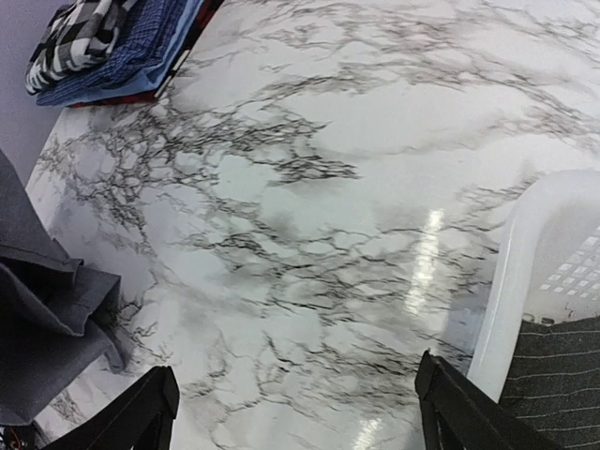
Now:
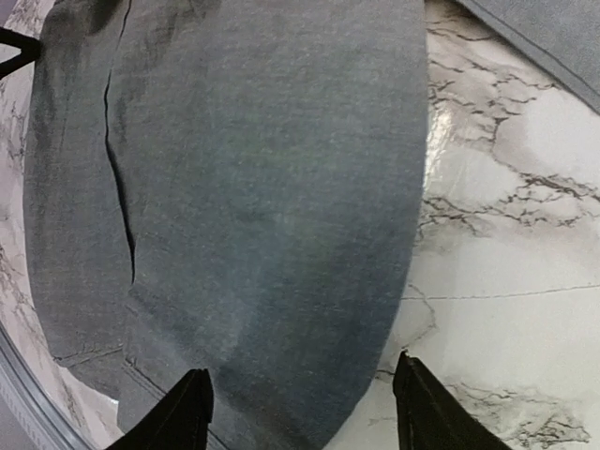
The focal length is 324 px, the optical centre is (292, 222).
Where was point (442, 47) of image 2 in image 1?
[469, 241]
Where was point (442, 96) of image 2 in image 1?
[472, 281]
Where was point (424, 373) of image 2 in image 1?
on the gripper
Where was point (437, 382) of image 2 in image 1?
on the gripper
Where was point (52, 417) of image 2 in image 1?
out of view
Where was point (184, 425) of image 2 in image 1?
on the gripper
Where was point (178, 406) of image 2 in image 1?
on the gripper
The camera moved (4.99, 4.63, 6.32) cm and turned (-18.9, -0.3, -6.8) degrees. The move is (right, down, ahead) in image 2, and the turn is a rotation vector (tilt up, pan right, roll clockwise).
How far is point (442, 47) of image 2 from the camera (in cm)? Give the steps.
Match in image 1: (469, 241)
Lens distortion: too large to triangulate
Depth ≈ 12.6 cm
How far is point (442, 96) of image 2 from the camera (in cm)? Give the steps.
Match in image 1: (472, 281)
Lens distortion: too large to triangulate
Depth ≈ 12.7 cm
